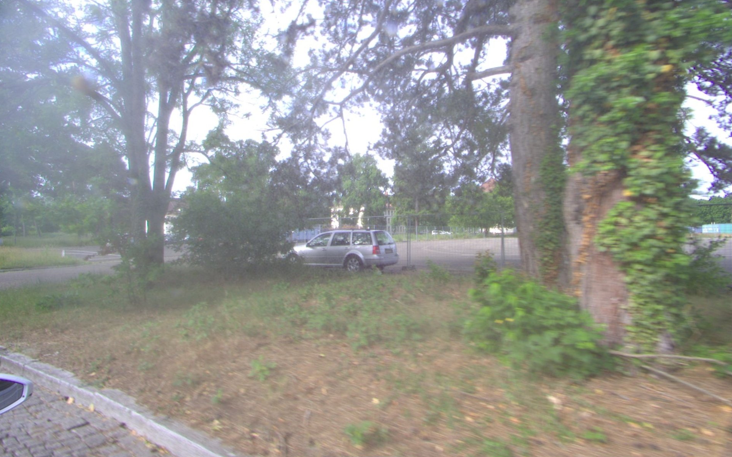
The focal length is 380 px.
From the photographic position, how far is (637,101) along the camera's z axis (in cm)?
259

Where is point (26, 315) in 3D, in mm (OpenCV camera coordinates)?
(-5287, 1309, 5836)

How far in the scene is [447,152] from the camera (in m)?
12.6

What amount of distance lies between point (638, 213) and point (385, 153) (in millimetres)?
9537

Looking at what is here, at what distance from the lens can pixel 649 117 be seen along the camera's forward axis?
2774 mm

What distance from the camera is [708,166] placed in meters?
2.91

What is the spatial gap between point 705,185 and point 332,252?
411 inches

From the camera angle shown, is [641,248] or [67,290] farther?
[67,290]

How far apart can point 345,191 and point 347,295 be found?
17.9 feet

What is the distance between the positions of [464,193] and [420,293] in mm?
6931

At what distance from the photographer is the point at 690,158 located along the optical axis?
2716 mm

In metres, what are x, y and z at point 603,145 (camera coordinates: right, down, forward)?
(1.77, -0.59, 2.81)

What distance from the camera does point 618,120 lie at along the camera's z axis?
278 cm

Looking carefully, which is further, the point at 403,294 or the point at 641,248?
the point at 403,294

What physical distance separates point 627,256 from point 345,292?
16.1 ft

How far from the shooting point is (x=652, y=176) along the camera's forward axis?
2.73 metres

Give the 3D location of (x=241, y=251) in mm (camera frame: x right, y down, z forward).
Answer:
(-3379, 589, 10210)

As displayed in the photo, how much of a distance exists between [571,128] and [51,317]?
299 inches

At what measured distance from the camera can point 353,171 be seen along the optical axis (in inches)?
417

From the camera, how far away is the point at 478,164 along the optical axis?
1172 centimetres

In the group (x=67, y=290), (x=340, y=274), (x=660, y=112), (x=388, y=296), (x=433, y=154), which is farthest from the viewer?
(x=433, y=154)

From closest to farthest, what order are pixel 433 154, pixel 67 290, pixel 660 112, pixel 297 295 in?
pixel 660 112, pixel 297 295, pixel 67 290, pixel 433 154
